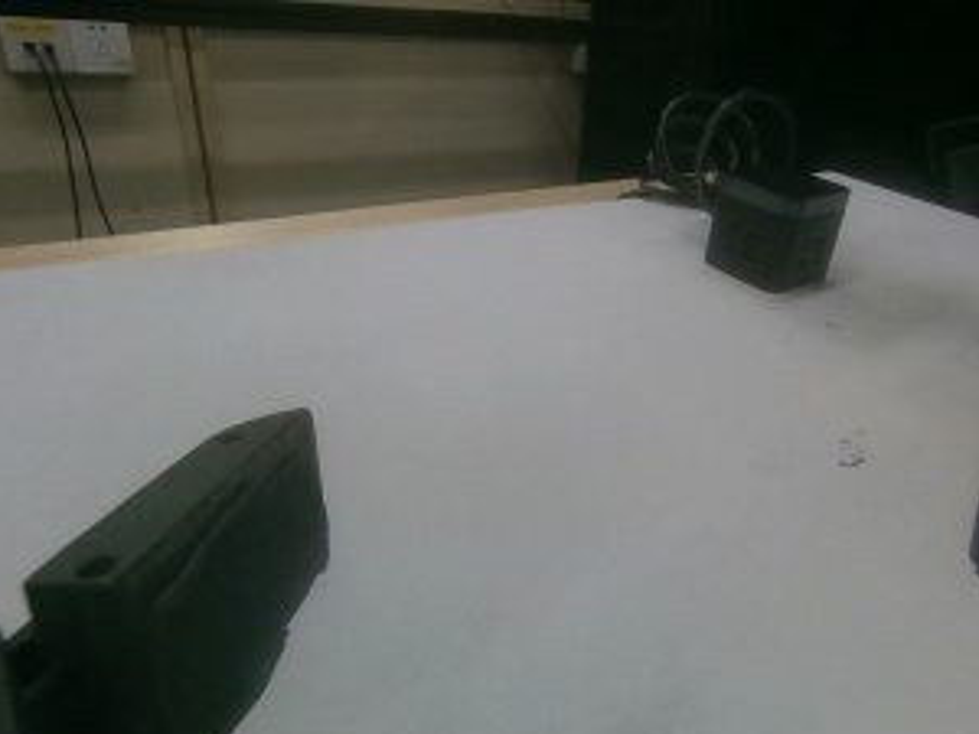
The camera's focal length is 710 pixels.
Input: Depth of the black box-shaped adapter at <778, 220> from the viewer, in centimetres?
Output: 39 cm.
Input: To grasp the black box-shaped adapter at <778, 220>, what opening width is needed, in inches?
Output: 3 in.
